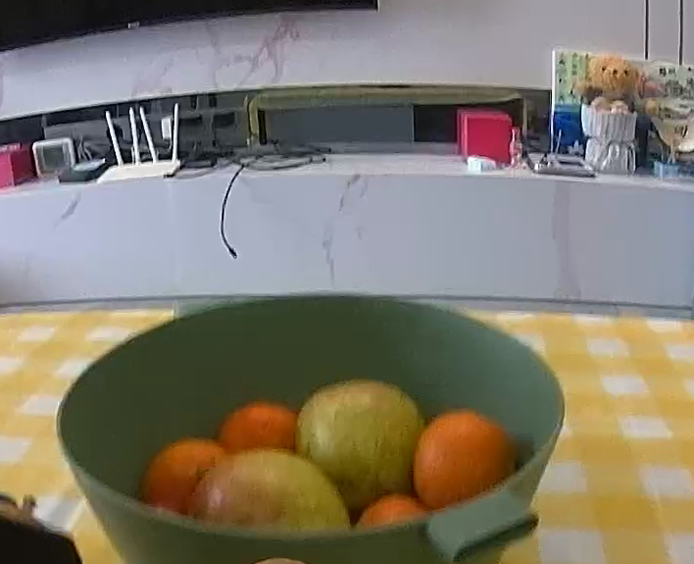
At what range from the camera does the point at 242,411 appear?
345 millimetres

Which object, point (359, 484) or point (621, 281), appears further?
point (621, 281)

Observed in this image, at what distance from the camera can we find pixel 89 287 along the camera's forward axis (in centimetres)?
183.1

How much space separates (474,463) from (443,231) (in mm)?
1479

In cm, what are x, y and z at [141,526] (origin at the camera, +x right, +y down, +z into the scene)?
(-6.3, 7.4, 21.0)

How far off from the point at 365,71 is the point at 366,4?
0.652 ft

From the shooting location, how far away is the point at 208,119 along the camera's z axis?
6.371ft

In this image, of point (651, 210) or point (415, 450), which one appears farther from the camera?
point (651, 210)

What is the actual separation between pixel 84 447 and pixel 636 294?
5.493 ft

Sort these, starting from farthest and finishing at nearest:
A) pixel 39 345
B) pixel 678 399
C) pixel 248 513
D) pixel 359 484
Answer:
pixel 39 345, pixel 678 399, pixel 359 484, pixel 248 513

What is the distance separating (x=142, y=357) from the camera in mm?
334

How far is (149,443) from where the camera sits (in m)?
0.324

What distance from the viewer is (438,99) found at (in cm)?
191.6

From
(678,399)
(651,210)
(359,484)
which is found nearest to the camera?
(359,484)

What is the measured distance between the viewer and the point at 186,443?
1.045 ft

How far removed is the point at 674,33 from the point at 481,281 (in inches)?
35.07

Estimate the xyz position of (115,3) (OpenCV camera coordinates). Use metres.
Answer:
(-0.573, -0.751, 1.762)

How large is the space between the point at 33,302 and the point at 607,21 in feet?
5.561

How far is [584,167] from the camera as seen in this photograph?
69.62 inches

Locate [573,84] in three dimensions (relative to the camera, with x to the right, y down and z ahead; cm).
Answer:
(58.9, -53.2, 181.7)

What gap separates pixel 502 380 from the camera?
321 millimetres

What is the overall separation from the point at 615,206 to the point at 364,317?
4.798 ft
